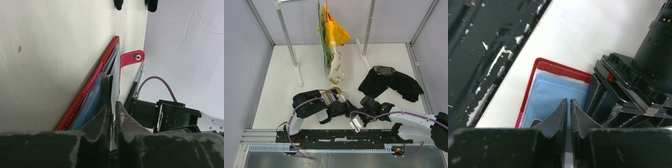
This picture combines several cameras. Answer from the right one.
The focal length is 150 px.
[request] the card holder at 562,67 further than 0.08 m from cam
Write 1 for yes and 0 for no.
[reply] 1
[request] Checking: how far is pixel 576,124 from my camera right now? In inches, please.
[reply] 3.3 in
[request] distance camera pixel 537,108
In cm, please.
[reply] 16.5 cm
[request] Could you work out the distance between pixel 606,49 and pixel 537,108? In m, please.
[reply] 0.103 m
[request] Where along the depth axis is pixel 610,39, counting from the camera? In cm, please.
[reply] 16.9 cm
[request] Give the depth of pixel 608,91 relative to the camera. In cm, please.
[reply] 12.2 cm
